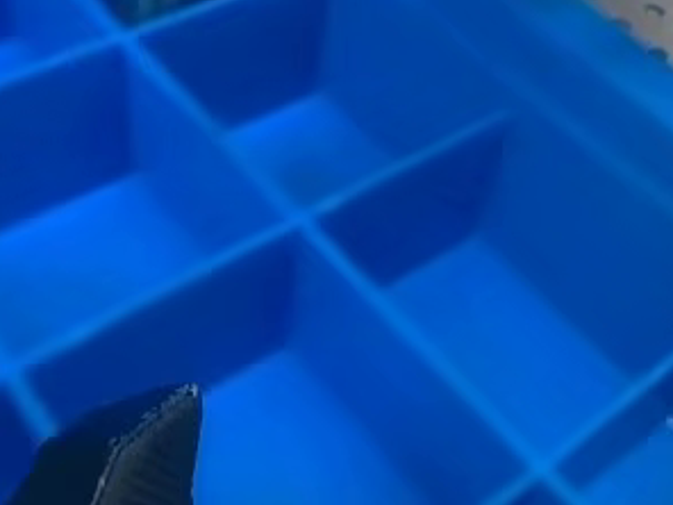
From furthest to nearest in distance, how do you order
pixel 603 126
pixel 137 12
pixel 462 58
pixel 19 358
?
pixel 137 12 → pixel 462 58 → pixel 603 126 → pixel 19 358

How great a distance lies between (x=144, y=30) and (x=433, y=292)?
0.075 m

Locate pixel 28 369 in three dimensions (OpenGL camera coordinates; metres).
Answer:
(-0.044, -0.017, -0.128)

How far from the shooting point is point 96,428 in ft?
0.276

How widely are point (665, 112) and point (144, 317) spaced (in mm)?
88

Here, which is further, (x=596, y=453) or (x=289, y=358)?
(x=289, y=358)

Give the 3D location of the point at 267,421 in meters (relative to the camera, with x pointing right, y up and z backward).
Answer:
(-0.012, -0.030, -0.159)

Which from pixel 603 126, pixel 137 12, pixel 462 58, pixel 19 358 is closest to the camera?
pixel 19 358

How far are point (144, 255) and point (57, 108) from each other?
0.032 meters

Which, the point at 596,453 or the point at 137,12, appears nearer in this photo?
the point at 596,453

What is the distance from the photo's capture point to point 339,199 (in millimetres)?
153

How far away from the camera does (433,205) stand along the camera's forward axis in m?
0.169

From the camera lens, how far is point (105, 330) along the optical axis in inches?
5.32

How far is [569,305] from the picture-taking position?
172mm

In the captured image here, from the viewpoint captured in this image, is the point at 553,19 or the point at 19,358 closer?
the point at 19,358

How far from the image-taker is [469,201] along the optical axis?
0.577 ft

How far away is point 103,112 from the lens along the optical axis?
0.180 m

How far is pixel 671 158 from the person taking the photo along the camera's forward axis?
0.142 metres

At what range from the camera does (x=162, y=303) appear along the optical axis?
14.0 centimetres

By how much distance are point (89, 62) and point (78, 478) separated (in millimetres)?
114

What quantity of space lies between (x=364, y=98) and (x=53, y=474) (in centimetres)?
14.0

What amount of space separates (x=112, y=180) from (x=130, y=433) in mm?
116

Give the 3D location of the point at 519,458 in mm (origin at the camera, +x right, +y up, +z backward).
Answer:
(26, -29, -124)
